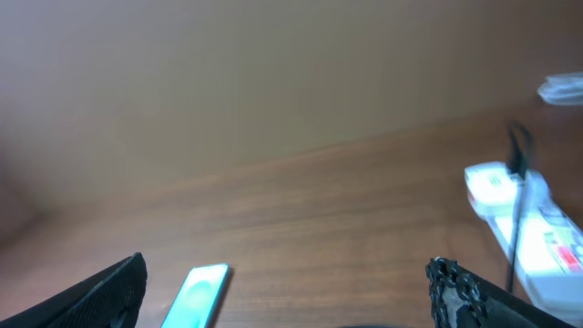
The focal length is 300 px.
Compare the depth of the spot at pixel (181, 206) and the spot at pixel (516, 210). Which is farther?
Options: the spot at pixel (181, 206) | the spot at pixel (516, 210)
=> the spot at pixel (181, 206)
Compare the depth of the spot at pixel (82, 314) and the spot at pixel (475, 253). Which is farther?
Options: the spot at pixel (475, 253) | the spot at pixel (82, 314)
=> the spot at pixel (475, 253)
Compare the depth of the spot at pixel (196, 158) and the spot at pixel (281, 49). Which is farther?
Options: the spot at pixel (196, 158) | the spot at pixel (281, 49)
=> the spot at pixel (196, 158)
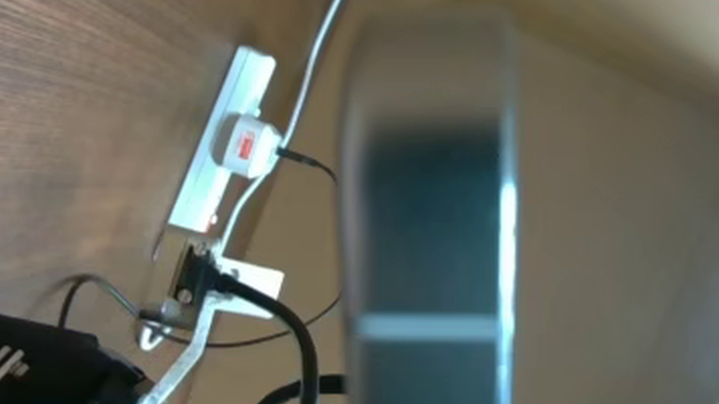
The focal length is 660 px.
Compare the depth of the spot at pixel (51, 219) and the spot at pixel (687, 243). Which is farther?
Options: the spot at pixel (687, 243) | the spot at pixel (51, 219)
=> the spot at pixel (687, 243)
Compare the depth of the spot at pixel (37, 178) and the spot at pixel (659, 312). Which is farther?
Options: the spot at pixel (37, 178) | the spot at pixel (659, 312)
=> the spot at pixel (659, 312)
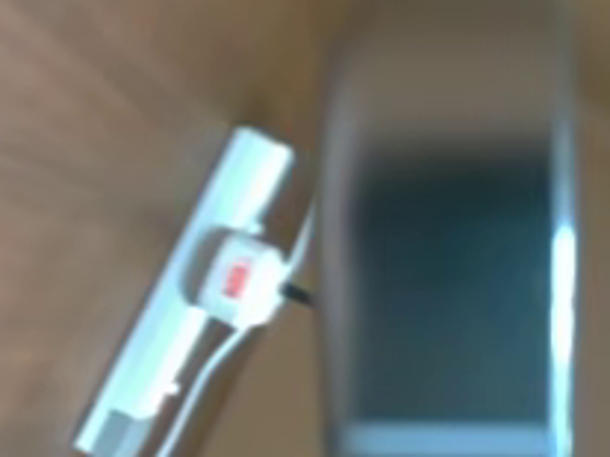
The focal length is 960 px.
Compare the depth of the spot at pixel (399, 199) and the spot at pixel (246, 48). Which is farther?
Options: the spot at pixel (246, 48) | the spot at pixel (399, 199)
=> the spot at pixel (246, 48)
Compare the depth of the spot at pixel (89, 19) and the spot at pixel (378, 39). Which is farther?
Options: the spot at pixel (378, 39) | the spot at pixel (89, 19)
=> the spot at pixel (89, 19)
